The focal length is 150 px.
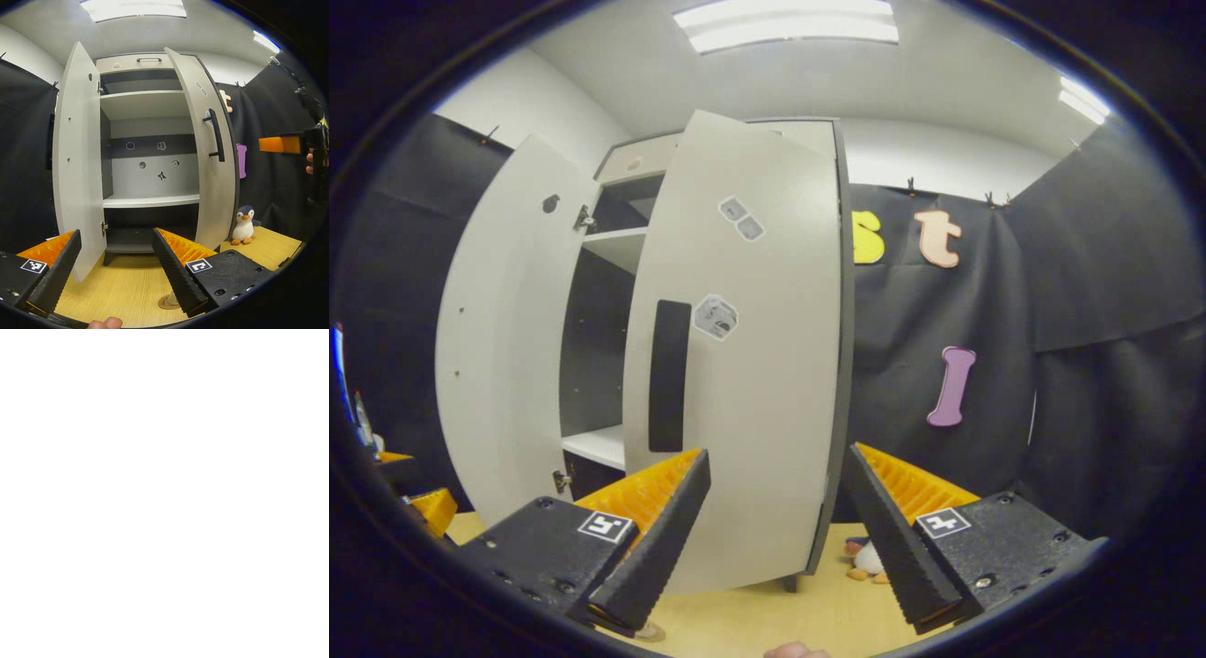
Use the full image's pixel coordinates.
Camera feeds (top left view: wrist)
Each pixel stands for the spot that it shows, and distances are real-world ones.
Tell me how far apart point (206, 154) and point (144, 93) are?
348 mm

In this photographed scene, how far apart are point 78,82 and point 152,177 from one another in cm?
56.1

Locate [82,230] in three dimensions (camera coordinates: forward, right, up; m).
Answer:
(0.246, -0.165, -0.166)

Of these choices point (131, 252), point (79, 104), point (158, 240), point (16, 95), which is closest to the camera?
point (158, 240)

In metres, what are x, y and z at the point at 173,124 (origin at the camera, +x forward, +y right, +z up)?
(0.738, 0.056, 0.232)

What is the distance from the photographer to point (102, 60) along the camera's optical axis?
472mm

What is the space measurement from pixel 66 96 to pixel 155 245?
0.326m

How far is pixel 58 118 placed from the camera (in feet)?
0.652

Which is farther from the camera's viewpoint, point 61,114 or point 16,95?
point 16,95

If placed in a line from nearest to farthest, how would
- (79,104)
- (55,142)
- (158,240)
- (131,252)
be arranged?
(158,240) → (55,142) → (79,104) → (131,252)

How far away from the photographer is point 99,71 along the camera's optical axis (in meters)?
0.464

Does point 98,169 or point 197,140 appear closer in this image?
point 197,140

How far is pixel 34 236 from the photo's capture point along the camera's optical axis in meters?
0.523

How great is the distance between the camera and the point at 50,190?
767 mm

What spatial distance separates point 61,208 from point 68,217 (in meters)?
0.030

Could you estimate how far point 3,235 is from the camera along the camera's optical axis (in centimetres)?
30.4

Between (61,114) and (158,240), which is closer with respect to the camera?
(158,240)

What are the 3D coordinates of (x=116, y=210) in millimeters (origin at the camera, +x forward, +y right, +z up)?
(640, -222, -253)

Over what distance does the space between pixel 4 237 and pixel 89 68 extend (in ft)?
3.326

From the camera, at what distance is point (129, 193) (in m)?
0.686

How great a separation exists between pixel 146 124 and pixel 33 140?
745mm

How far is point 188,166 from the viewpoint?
0.741m

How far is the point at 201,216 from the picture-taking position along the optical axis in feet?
1.010
